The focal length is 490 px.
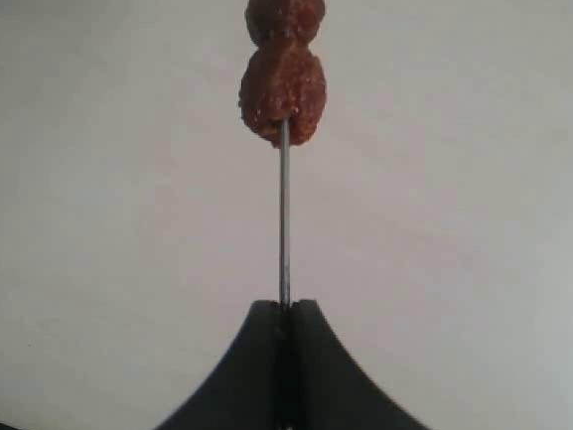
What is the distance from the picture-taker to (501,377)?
0.846 ft

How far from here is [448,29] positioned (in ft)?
0.748

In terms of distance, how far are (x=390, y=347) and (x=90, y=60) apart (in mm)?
202

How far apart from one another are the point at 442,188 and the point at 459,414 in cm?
11.9

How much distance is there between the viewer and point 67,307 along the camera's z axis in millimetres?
245

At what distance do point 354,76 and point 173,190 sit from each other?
0.335ft

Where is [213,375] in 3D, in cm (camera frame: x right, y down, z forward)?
(-1.2, 2.7, 8.4)

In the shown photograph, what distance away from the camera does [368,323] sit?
25.1 centimetres

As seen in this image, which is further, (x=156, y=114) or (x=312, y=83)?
(x=156, y=114)

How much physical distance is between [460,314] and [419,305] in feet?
0.070

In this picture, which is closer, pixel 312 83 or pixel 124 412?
pixel 312 83

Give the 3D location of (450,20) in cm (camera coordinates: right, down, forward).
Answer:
(7.6, -9.0, 22.7)

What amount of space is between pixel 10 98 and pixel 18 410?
0.157 metres

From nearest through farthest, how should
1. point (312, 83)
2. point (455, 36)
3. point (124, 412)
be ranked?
1. point (312, 83)
2. point (455, 36)
3. point (124, 412)

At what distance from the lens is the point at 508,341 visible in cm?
25.5

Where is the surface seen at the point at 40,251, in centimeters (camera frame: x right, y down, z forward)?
(-12.0, 1.8, 24.1)

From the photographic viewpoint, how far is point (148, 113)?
0.757 ft

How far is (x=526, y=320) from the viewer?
254 mm

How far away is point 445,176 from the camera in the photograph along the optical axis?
24.0 centimetres

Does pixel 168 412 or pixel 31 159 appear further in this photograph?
pixel 168 412

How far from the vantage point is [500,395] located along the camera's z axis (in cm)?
25.9

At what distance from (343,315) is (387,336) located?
0.025 m

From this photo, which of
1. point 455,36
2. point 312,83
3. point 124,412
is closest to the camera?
point 312,83
